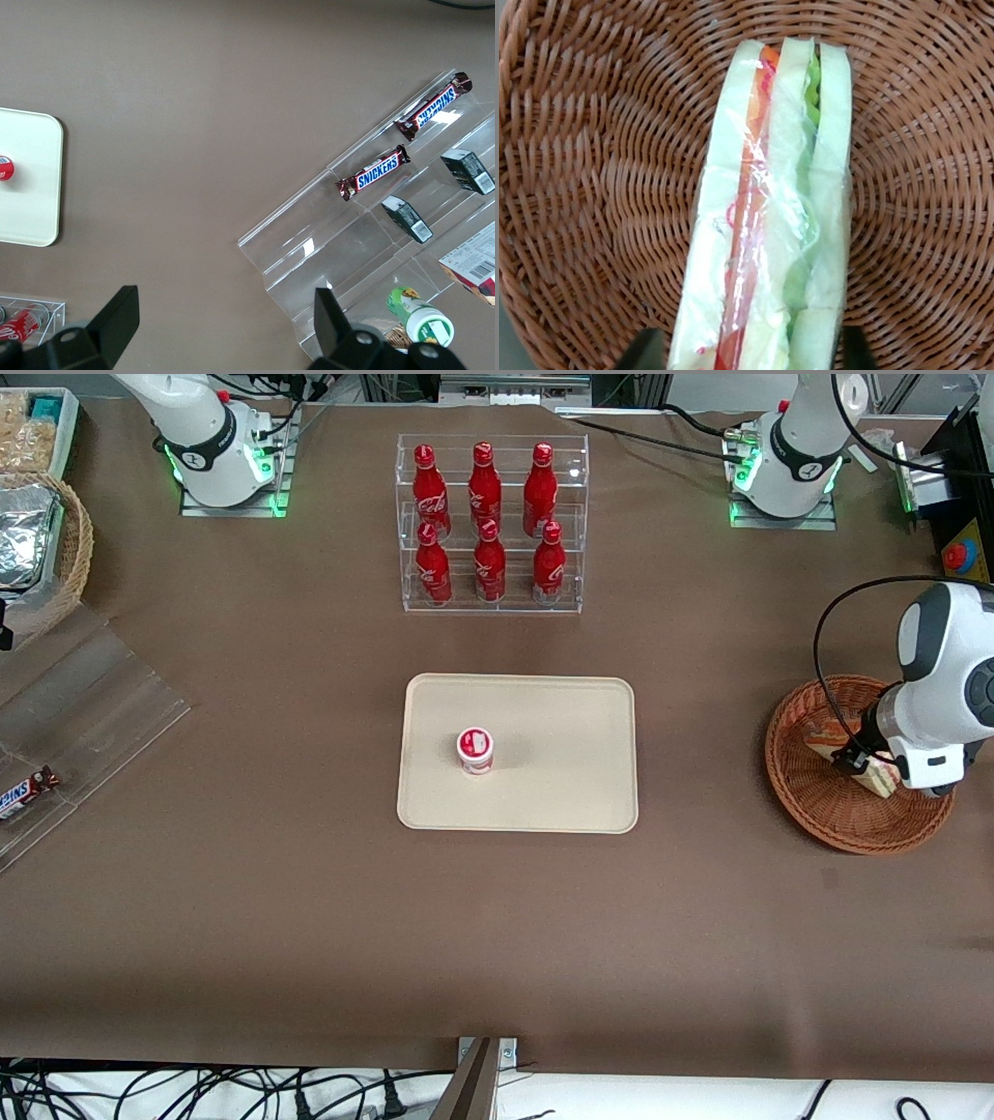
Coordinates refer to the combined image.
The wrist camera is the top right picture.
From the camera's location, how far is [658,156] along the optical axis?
0.774 feet

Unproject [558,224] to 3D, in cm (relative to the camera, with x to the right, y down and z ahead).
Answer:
(-9.6, 2.0, 23.9)

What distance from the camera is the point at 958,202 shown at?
0.197 meters

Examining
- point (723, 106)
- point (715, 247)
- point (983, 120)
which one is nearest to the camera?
point (715, 247)

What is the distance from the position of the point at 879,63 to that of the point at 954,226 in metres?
0.082

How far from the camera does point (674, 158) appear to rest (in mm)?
234

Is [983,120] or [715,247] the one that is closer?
[715,247]

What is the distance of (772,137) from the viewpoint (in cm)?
15.5

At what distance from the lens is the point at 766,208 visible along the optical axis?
0.473 feet

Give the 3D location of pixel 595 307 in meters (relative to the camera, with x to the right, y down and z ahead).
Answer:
(-0.079, 0.065, 0.243)

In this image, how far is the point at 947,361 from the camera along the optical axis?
212 millimetres

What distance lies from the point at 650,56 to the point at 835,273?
0.151 metres

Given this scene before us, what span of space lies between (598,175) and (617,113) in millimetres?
36

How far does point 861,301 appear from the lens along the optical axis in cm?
22.0

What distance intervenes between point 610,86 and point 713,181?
0.368 ft

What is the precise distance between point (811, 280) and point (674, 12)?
15.3 centimetres

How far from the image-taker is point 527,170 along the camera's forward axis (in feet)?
0.739

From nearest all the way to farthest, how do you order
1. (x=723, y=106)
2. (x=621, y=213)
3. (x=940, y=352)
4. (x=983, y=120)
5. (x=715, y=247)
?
(x=715, y=247) < (x=723, y=106) < (x=983, y=120) < (x=940, y=352) < (x=621, y=213)

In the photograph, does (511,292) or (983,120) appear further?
(511,292)

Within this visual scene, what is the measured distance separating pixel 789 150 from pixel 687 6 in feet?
0.361

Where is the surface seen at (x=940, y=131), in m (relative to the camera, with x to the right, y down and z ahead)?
(0.088, -0.024, 0.196)

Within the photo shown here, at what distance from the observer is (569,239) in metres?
0.242

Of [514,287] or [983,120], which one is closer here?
[983,120]
